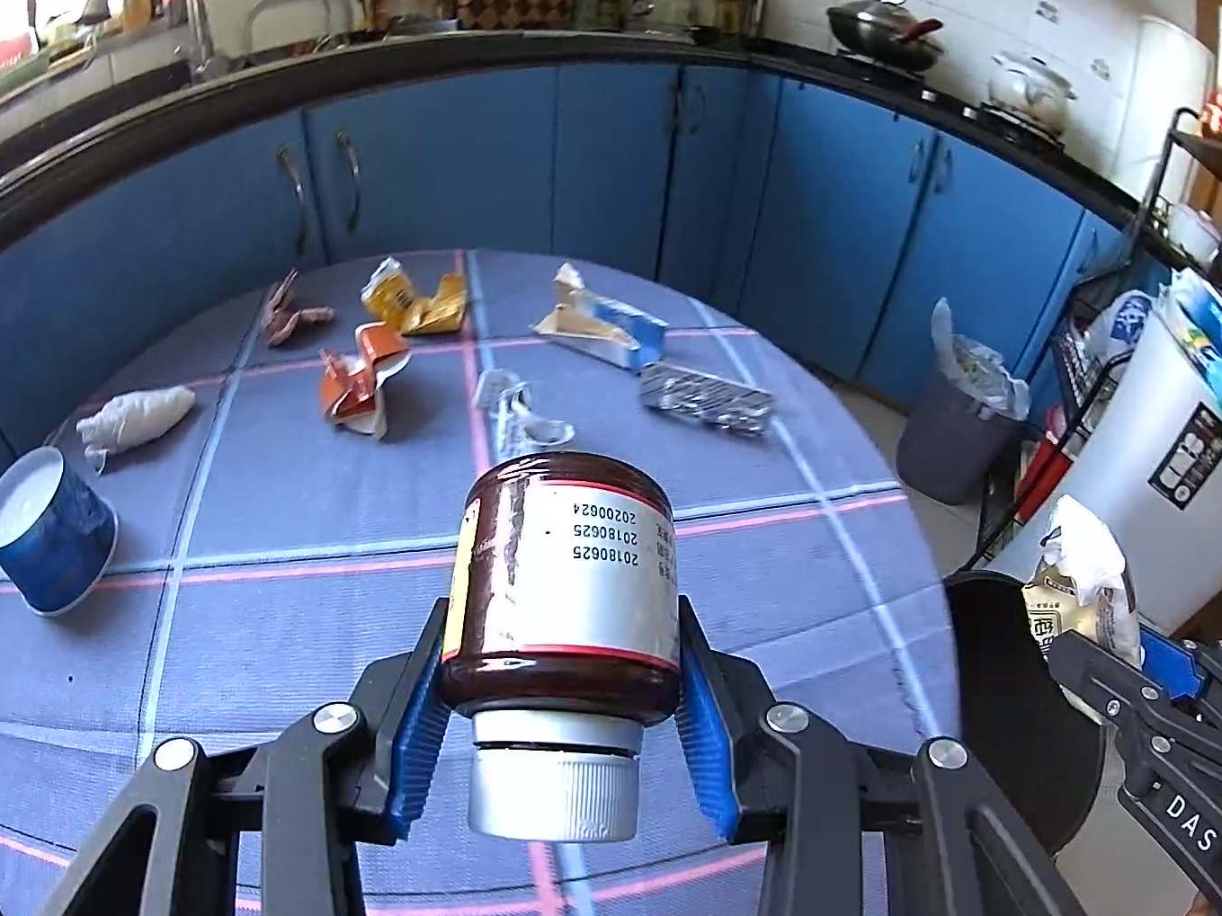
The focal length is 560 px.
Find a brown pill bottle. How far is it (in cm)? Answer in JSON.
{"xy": [560, 635], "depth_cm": 8.5}
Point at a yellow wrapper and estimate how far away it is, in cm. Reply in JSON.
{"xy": [390, 294], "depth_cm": 34.5}
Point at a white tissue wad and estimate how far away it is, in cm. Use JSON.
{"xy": [130, 420], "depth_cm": 26.4}
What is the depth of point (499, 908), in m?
0.146
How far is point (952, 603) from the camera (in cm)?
33.3
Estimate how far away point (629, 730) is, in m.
0.087
